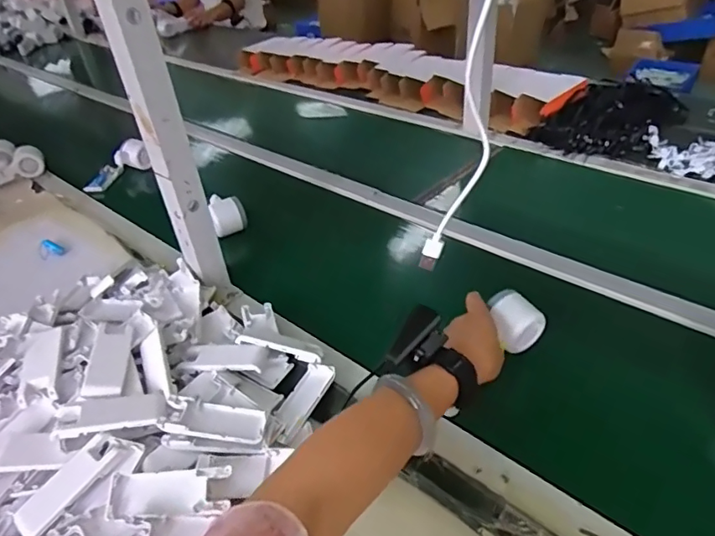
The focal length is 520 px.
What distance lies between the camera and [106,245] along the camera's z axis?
860 millimetres

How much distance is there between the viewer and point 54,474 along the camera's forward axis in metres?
0.478

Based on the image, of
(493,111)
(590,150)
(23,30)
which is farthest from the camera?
(23,30)

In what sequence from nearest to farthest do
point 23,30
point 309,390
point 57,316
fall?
1. point 309,390
2. point 57,316
3. point 23,30

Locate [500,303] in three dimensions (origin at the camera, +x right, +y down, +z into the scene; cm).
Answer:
(16.3, 4.0, 59.2)

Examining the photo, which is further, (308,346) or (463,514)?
(308,346)

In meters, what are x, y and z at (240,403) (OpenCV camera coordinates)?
(-0.126, 0.146, 0.559)

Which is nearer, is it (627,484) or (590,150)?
(627,484)

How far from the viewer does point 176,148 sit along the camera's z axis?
635mm

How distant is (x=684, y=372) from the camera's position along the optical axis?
0.718 m

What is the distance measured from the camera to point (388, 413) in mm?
403

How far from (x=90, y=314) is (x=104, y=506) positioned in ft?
0.911

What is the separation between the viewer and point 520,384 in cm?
79.6

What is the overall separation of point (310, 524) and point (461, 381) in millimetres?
198

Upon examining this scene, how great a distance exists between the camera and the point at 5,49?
2.099 m

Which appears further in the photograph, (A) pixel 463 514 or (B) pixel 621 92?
(B) pixel 621 92

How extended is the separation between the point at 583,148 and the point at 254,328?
2.463 feet

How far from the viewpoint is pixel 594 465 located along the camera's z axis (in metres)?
0.749

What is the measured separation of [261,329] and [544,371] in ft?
1.435

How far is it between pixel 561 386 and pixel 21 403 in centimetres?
70.5

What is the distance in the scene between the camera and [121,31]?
552mm

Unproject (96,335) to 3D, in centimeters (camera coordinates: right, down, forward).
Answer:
(-30.2, 7.8, 59.6)

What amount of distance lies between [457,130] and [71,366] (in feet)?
2.965
